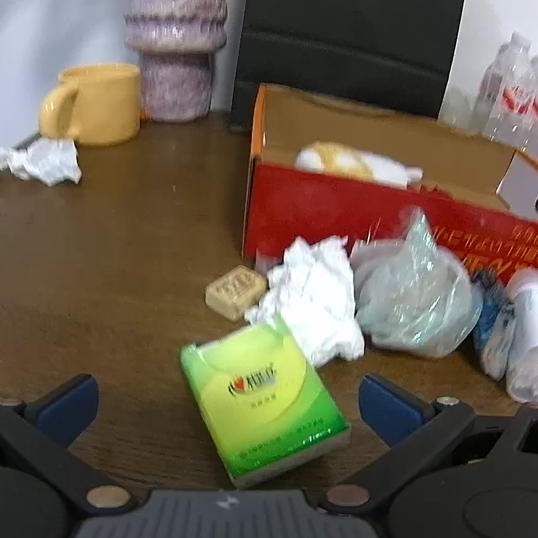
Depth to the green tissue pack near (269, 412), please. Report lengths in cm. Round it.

That's 15 cm.

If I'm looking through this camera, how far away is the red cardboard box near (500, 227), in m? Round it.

I'd say 0.23 m.

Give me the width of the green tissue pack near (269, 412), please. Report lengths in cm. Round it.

Roughly 5 cm.

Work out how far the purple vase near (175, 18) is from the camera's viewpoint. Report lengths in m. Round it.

Depth: 0.40 m.

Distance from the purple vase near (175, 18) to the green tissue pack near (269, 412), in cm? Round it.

I'd say 44 cm.

